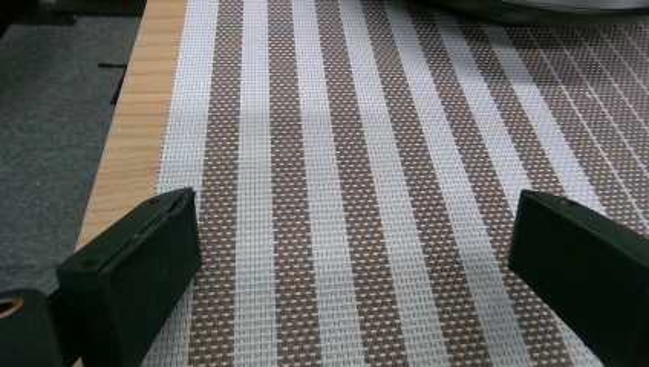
How far is the spot at (260,89) from me, looking through this camera?
[A] 130 mm
[B] 66 mm
[A] 130 mm
Find the distance between the spot at (208,234) and the camera.
[A] 58 mm
[B] 101 mm
[B] 101 mm
does the spot at (314,94) sit further than 74 mm away from the lens
[A] No
[B] Yes
[B] Yes
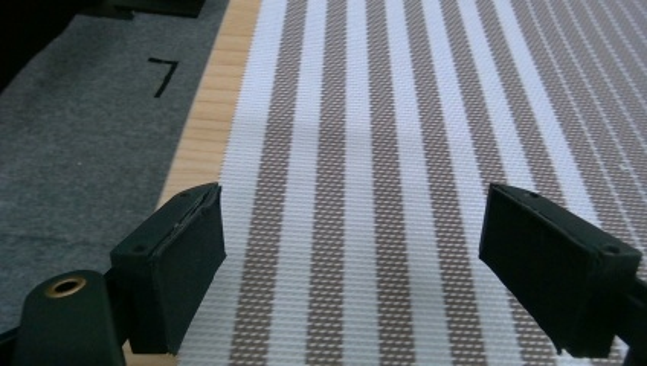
How far is the striped mat at (397,153) from me, looking through this camera?
[A] 74 mm
[B] 139 mm
[B] 139 mm
Find the distance between the spot at (528,119) and the camera.
[A] 240 mm
[B] 155 mm
[B] 155 mm
does the spot at (319,212) sit further than 200 mm away from the lens
[A] Yes
[B] No
[B] No
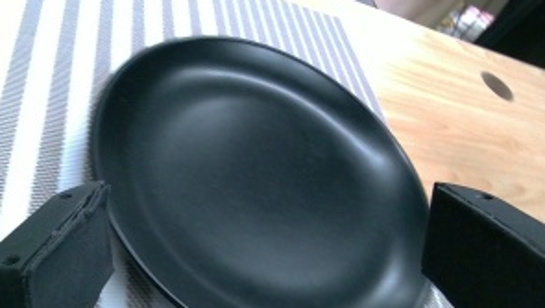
How far is the placemat at (26,98) from me, looking through this camera?
[A] 206 mm
[B] 452 mm
[C] 992 mm
[D] 94 mm
[A] 206 mm
Find the distance between the plate at (255,196) and the camera.
[A] 348 mm
[B] 162 mm
[C] 237 mm
[D] 110 mm
[C] 237 mm
does the spot at (405,104) sit further than 200 mm away from the lens
[A] Yes
[B] No
[A] Yes
